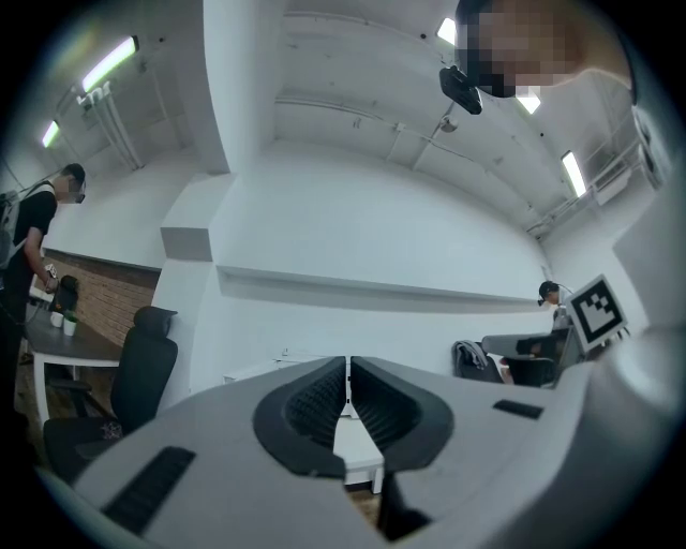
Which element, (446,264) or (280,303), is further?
(446,264)

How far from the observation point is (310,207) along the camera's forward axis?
1147 mm

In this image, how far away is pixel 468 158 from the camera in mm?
1469

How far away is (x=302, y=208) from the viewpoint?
1128mm

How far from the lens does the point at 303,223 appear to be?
1.075 m

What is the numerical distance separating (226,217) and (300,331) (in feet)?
2.907

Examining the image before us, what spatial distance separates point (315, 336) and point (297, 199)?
99.8 centimetres

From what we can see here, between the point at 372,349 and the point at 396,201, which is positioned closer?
the point at 372,349

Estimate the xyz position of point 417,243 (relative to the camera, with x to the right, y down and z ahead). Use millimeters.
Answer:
(586, -249, 1234)

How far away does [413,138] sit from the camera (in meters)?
1.408

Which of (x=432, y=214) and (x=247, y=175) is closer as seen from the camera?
(x=247, y=175)

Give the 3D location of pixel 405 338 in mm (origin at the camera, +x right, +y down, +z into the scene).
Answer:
(434, 457, 1073)

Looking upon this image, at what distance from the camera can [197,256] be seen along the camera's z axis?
784 mm

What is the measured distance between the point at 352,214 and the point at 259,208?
2.272ft

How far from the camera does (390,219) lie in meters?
1.276

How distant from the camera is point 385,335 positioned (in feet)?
3.464

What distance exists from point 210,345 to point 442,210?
231.5 cm
